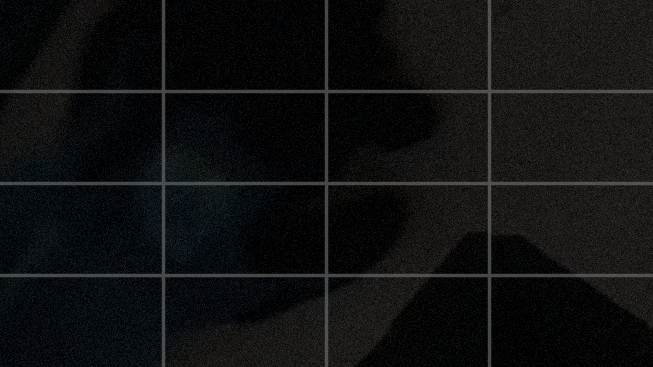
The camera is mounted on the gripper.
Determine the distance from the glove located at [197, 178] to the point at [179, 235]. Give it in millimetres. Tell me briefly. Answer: About 27 mm.
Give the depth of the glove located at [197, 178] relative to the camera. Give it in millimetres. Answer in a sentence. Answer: That's 313 mm.
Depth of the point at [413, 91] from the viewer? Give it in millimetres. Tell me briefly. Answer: Roughly 299 mm from the viewpoint.
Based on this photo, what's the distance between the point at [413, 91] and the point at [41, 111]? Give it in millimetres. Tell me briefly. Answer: Close to 173 mm.
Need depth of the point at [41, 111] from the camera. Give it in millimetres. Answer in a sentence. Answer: It's 352 mm away.
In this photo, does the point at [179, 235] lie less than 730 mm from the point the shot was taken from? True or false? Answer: true
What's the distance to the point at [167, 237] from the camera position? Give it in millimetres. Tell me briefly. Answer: Depth: 325 mm.
